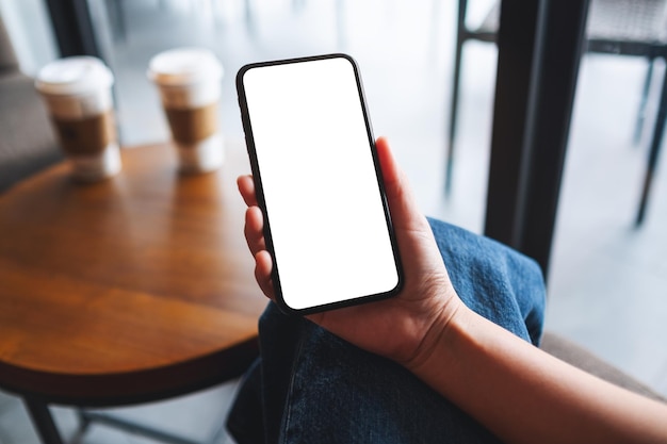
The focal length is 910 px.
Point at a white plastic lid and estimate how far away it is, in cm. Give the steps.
Pixel: (184, 66)
Opposite edges: (148, 69), (222, 65)
Apparent span = √((222 - 148)² + (69 - 65)²) = 74 px
Real span ≈ 7.8 cm
Distance = focal length × real span / apparent span = 910 × 7.8 / 74 = 95.9 cm
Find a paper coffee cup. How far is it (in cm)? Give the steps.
Pixel: (82, 114)
Opposite edges: (66, 58), (100, 179)
Apparent span = √((100 - 66)² + (179 - 58)²) = 126 px
Real span ≈ 13.5 cm
Distance = focal length × real span / apparent span = 910 × 13.5 / 126 = 97.5 cm
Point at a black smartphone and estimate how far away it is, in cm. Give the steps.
Pixel: (318, 182)
Opposite edges: (292, 59), (345, 303)
Apparent span = √((345 - 292)² + (303 - 59)²) = 250 px
Real span ≈ 16.7 cm
Distance = focal length × real span / apparent span = 910 × 16.7 / 250 = 60.8 cm
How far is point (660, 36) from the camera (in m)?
1.140
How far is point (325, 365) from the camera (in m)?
0.557
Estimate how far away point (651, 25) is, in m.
1.140
